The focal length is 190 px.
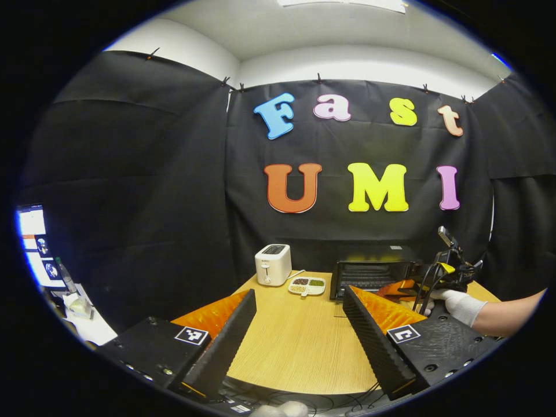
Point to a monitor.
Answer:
(33, 237)

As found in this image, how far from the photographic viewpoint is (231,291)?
1.017m

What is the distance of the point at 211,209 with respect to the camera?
3.084 feet

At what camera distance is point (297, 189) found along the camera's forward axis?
0.983m

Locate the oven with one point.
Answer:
(372, 269)

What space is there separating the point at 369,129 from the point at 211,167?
90.7cm

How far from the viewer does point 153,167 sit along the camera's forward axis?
68.2 cm

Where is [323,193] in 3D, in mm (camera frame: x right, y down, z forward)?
(237, -92, 943)

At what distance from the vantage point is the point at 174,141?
74.7 cm

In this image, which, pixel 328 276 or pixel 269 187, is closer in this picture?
pixel 328 276

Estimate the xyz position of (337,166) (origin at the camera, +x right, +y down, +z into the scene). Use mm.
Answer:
(311, -257, 926)

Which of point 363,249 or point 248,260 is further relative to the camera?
point 248,260

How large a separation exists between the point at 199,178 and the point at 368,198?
875 millimetres

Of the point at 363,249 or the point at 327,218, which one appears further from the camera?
the point at 327,218

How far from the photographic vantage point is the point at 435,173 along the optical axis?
73.3 cm

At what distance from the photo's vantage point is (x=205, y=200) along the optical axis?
91.2 cm

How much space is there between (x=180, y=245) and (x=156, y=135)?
1.981 ft

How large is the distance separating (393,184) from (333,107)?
626 millimetres

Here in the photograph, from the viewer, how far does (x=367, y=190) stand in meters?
0.872
